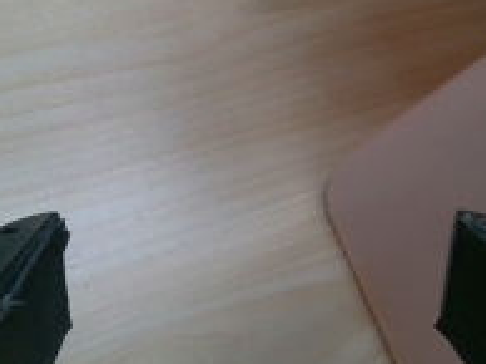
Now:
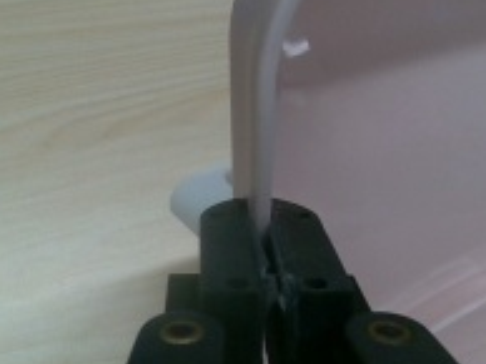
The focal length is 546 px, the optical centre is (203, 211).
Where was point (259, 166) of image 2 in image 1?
moved
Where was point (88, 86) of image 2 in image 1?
out of view
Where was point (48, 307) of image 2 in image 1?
[40, 3]
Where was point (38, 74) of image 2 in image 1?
out of view
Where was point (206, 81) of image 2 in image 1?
out of view
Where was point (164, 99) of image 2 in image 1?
out of view
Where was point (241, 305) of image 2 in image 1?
on the gripper
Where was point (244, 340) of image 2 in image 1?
on the gripper
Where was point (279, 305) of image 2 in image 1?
on the gripper
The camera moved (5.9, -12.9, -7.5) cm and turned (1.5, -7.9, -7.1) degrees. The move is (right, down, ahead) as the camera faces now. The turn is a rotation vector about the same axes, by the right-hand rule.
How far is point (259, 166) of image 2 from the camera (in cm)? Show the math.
In image 1: it moved, so can't triangulate
Estimated depth ≈ 10.4 cm
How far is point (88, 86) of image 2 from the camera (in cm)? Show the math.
In image 1: out of view, so can't triangulate
Estimated depth ≈ 31.9 cm
